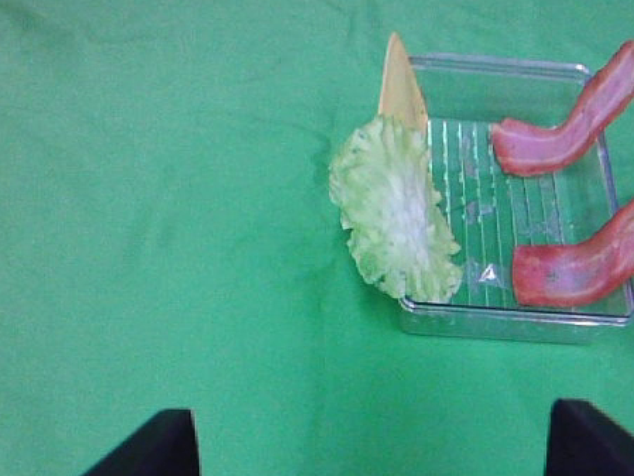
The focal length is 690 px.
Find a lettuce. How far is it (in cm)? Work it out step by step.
Position in the image: (401, 243)
Edges: (364, 126), (419, 301)
Apparent size = √((419 − 364)² + (301 − 126)²) = 183 px
Real size ≈ 10.4 cm
Depth = focal length × real size / apparent size = 690 × 10.4 / 183 = 39.2 cm
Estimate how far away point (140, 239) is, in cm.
43.4
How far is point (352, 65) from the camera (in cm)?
52.6
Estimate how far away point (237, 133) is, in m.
0.482
